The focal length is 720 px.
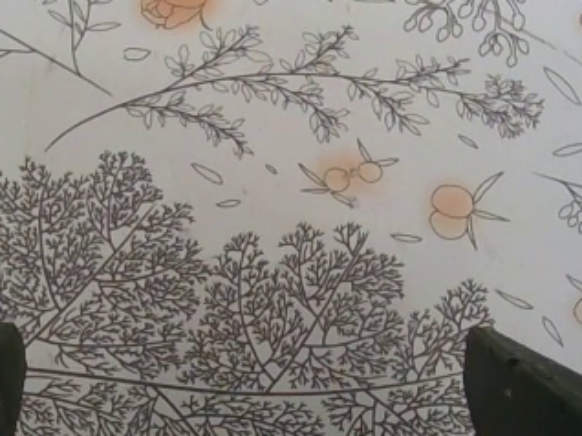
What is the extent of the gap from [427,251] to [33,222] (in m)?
0.099

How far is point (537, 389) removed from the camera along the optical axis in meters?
0.119

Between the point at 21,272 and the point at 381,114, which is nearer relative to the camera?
the point at 21,272

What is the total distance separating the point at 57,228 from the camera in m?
0.175

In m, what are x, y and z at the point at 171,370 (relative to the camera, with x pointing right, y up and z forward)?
(-0.029, -0.037, 0.168)

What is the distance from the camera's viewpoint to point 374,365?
17.5 cm

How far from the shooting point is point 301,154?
0.619ft

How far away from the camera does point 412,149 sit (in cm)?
19.3

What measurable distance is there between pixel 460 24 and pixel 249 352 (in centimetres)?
10.8

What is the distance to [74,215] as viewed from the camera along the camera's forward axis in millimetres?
177

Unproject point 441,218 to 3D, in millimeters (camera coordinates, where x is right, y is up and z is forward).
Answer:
(38, 0, 188)

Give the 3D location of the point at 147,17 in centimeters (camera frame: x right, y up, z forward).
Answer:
(-3.9, 5.5, 19.5)

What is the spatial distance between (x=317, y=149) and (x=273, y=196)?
1.8 centimetres

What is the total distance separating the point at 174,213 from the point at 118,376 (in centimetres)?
4.3

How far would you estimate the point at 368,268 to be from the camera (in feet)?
0.596

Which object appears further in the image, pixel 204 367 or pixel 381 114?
pixel 381 114

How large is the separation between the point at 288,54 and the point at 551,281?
9.1 centimetres

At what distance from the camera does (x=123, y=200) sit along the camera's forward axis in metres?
0.179

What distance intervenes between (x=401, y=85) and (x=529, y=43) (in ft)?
0.130

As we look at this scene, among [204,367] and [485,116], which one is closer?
[204,367]

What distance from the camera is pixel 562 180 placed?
0.640ft
